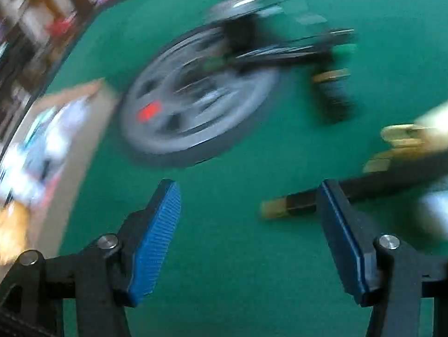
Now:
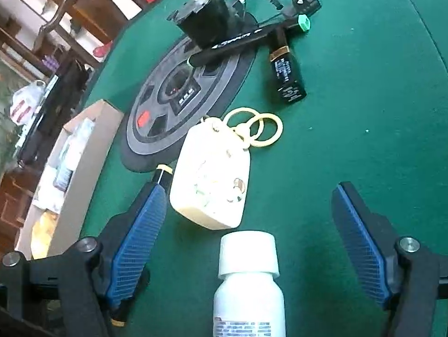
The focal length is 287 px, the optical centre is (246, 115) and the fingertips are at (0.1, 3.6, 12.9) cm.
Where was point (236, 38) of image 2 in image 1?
[272, 50]
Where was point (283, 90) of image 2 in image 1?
[334, 111]
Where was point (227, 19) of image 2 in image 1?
[255, 29]
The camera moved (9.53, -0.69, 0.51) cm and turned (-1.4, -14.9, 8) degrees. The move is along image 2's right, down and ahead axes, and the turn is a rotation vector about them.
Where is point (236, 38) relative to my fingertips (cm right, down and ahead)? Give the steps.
Same point in image 1: (272, 50)
Lens distortion: small
With the camera's turn undone = (272, 50) rotated by (1.4, 14.9, -8) degrees = (340, 30)
Parallax in x = 340 - 236 = 104 px
Pixels from centre = 340 - 246 = 94 px
Depth = (focal length * move right - pixels from centre * move ahead) / parallax = (287 * 9.53 - 94 * 0.51) / 104 = (2735.11 - 47.94) / 104 = 2687.17 / 104 = 25.8 cm
Right of the camera: about -1.0 cm
Down from the camera: about -7.1 cm
Offset = (right, down, depth) - fingertips = (-1.0, -7.1, 25.8) - (0.1, 3.6, 12.9) = (-1.1, -10.7, 12.9) cm
If I closed now, would that point be between the fingertips? no
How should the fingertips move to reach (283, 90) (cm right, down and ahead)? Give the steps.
Same point in image 1: (334, 111)
Lens distortion: small
With the camera's turn undone = (334, 111) rotated by (1.4, 14.9, -8) degrees = (423, 84)
Parallax in x = 423 - 283 = 140 px
Pixels from centre = 423 - 246 = 177 px
Depth = (focal length * move right - pixels from centre * move ahead) / parallax = (287 * 9.53 - 177 * 0.51) / 140 = (2735.11 - 90.27) / 140 = 2644.84 / 140 = 18.9 cm
Right of the camera = (x - centre x) * depth / focal length = (283 - 246) * 18.9 / 287 = 2.4 cm
Down from the camera = (y - centre y) * depth / focal length = (90 - 115) * 18.9 / 287 = -1.6 cm
Offset = (right, down, depth) - fingertips = (2.4, -1.6, 18.9) - (0.1, 3.6, 12.9) = (2.3, -5.2, 6.0) cm
If I closed now, would that point be between the fingertips? no
